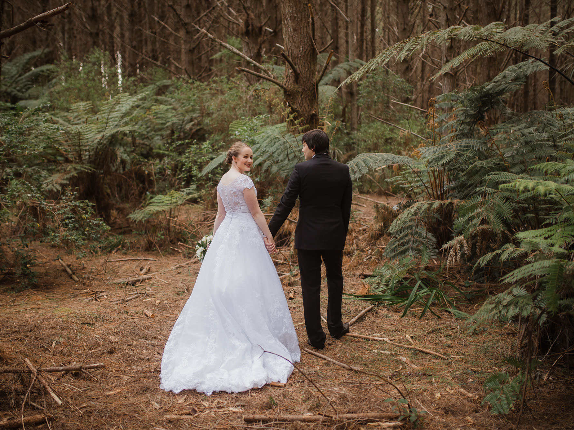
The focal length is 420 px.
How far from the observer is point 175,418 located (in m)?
2.86

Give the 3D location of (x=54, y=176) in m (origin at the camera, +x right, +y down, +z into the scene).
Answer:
(-4.25, -0.71, 7.70)

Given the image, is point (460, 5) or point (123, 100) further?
point (460, 5)

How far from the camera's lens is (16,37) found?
23.4 meters

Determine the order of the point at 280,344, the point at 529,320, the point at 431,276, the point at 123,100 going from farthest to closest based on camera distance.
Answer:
1. the point at 123,100
2. the point at 431,276
3. the point at 280,344
4. the point at 529,320

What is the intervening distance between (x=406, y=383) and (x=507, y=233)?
1.88m

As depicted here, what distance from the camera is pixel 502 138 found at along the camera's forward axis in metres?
4.90

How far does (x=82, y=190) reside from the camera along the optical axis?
8351 millimetres

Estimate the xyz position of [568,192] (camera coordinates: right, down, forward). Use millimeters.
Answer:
(1934, -153, 2891)

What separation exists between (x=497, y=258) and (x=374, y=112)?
8706mm

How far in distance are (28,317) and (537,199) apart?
5.29 m

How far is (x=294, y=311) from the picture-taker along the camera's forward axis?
514 cm

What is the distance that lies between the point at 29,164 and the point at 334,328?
23.6ft

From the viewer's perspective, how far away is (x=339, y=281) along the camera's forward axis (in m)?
4.14

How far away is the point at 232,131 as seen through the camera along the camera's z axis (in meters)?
8.47

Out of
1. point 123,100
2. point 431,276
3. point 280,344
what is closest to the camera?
point 280,344

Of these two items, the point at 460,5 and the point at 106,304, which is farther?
the point at 460,5

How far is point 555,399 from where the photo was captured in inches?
116

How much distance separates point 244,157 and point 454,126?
3135 mm

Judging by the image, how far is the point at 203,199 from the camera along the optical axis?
334 inches

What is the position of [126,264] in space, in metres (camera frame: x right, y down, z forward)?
(-2.68, 0.82, 7.02)

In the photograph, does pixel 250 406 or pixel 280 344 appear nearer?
pixel 250 406

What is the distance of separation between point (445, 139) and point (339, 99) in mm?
7765
